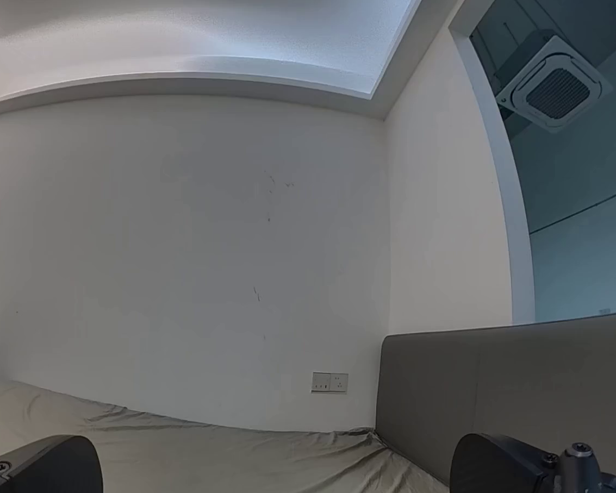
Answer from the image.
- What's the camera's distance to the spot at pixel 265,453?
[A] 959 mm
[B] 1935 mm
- [A]
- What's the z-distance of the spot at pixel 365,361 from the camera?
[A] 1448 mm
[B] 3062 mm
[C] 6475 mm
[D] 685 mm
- [A]
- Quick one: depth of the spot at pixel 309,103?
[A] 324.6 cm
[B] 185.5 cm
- [B]
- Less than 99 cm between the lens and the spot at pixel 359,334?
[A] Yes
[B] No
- [B]
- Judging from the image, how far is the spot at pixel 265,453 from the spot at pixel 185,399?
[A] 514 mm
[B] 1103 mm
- [A]
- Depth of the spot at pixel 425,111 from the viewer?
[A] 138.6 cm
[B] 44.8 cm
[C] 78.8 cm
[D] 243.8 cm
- [A]
